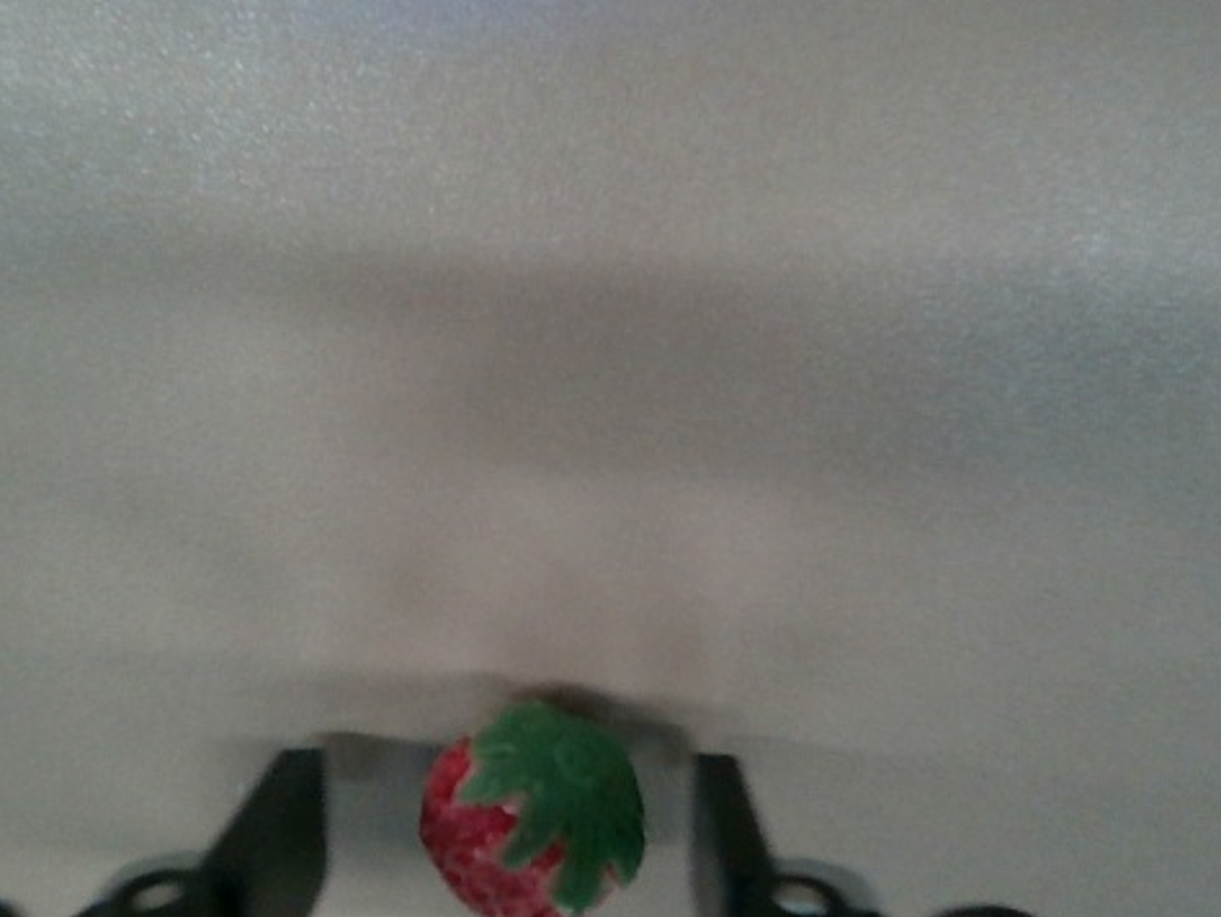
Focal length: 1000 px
How much jaw opening does the strawberry at (531, 815) require (cm)? Use a full sentence.
The breadth of the strawberry at (531, 815) is about 3.1cm.
